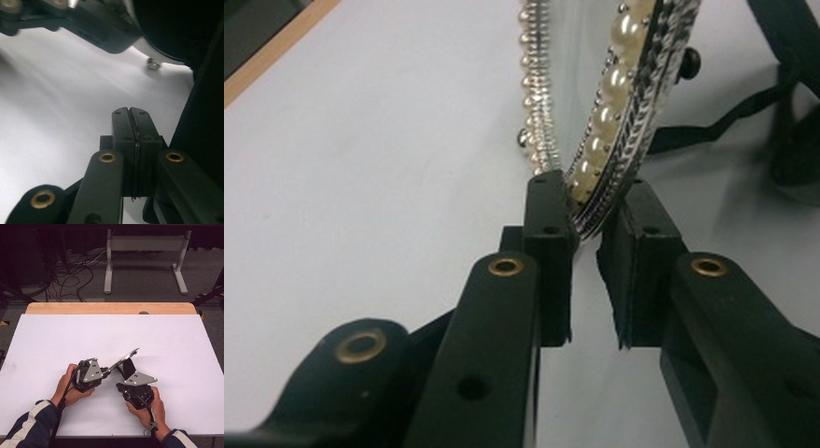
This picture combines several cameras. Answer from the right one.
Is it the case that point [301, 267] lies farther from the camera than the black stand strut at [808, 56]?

Yes

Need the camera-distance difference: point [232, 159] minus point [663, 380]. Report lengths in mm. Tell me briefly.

152 mm behind.

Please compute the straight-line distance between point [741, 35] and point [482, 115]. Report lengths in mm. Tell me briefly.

Approximately 131 mm.

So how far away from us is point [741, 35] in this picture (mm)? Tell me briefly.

The depth is 181 mm.

